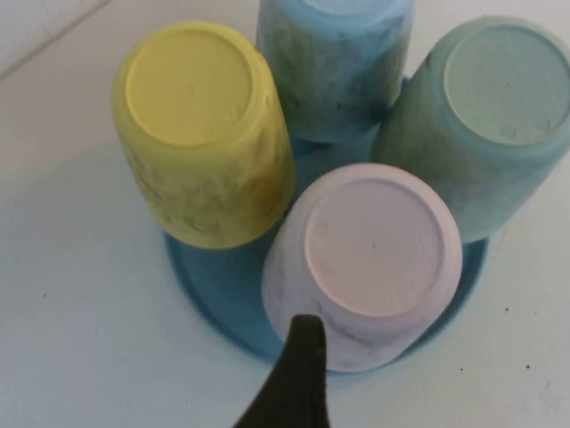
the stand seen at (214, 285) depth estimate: 33.2 cm
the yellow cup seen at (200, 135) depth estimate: 18.1 cm
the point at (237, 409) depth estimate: 31.8 cm
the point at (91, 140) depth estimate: 36.3 cm
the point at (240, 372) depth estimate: 32.3 cm
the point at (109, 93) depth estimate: 37.2 cm
